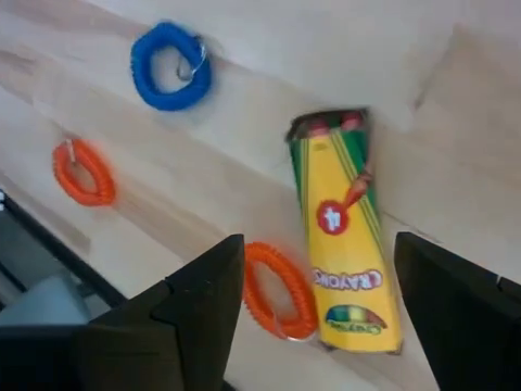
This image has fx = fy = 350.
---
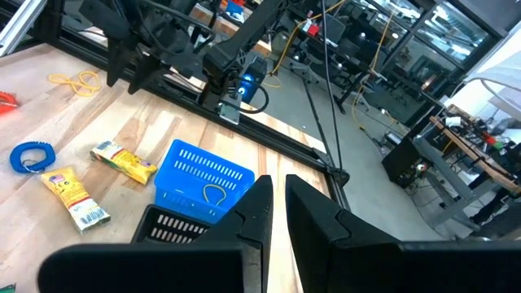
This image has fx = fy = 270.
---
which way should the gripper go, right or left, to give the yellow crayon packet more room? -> Right.
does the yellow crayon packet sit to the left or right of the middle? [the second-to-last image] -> Right.
